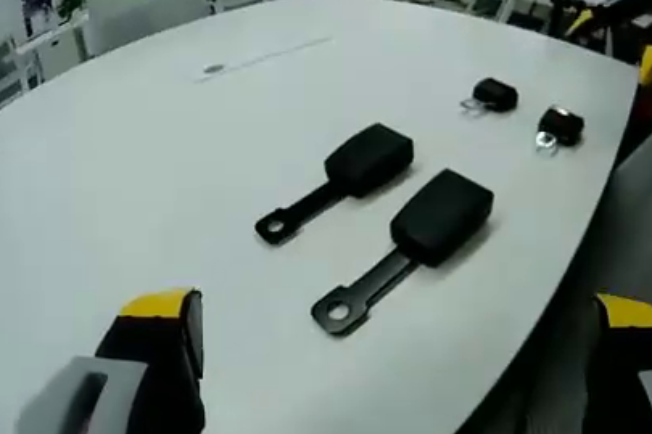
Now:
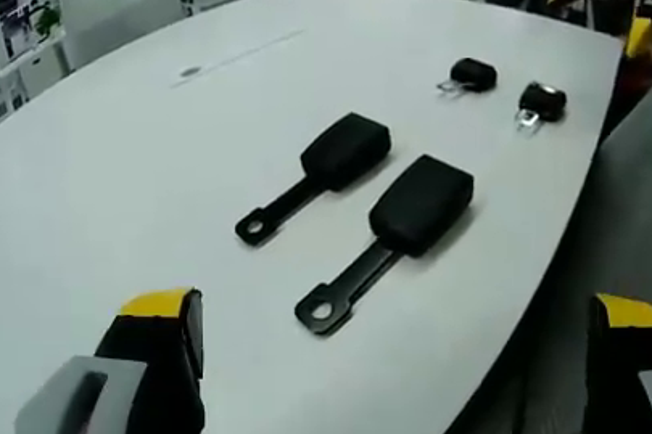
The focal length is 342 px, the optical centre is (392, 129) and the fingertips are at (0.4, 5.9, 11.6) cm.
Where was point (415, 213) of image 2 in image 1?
[434, 224]
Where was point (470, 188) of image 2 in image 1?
[489, 204]
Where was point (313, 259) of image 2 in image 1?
[331, 262]
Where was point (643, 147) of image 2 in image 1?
out of view
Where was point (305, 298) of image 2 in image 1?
[322, 299]
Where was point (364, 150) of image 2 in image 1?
[387, 160]
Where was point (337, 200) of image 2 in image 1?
[358, 206]
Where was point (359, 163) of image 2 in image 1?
[382, 172]
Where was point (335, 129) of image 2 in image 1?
[360, 138]
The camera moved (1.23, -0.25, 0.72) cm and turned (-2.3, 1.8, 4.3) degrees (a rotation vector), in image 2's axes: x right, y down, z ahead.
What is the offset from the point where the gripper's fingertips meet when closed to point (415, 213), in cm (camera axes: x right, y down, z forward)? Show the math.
Same point in image 1: (434, 224)
Lens distortion: too large to triangulate
Depth ≈ 22.7 cm
Right of the camera = (x − centre x) × depth ÷ focal length = (415 − 392) × 22.7 ÷ 342 = 1.5 cm
Down from the camera = (y − centre y) × depth ÷ focal length = (213 − 129) × 22.7 ÷ 342 = 5.6 cm
From the fingertips = (right, down, depth) − fingertips = (1.5, 5.6, 22.7) − (0.4, 5.9, 11.6) = (1.1, -0.3, 11.1) cm
Between the fingers? no
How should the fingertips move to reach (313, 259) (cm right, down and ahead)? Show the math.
Same point in image 1: (331, 262)
Lens distortion: too large to triangulate
Depth ≈ 22.7 cm
Right of the camera ≈ -5.6 cm
Down from the camera ≈ 9.3 cm
From the fingertips = (right, down, depth) − fingertips = (-5.6, 9.3, 22.7) − (0.4, 5.9, 11.6) = (-6.0, 3.4, 11.1) cm
Between the fingers? no
